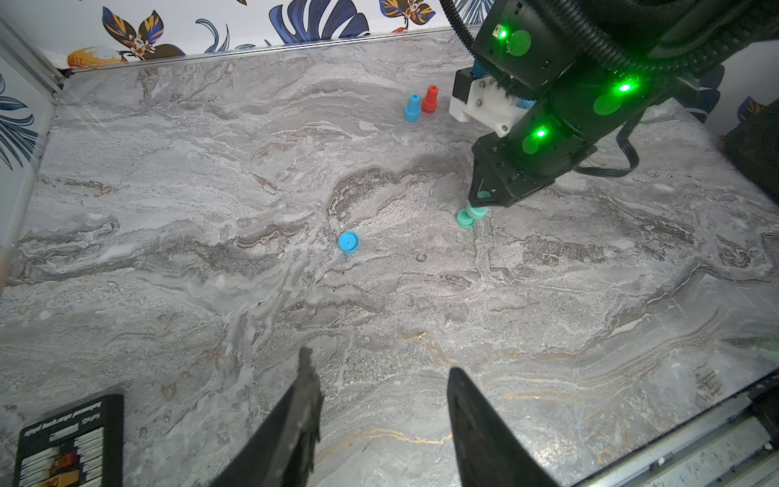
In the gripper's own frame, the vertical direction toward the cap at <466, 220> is down.
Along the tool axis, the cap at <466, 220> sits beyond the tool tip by 28.4 cm.
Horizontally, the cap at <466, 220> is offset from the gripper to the right.
